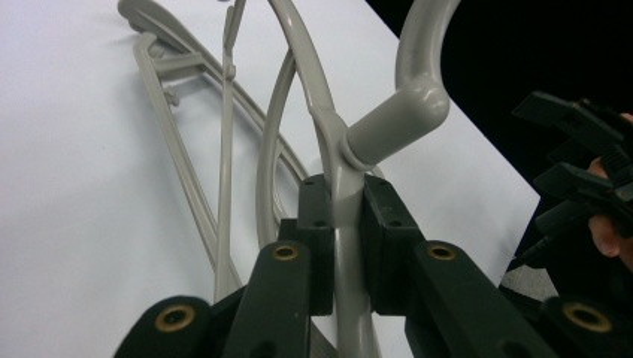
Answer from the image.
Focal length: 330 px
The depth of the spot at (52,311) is eighteen centimetres.
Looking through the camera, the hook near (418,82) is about eight centimetres away.
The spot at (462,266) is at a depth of seven centimetres.
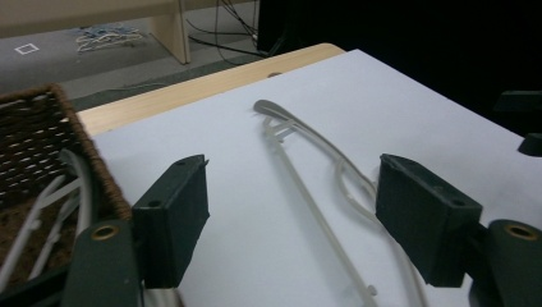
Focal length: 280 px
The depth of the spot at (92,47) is one hundred seventy-nine centimetres.
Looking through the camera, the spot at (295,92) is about fifty-four centimetres away.
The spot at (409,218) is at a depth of eight centimetres.
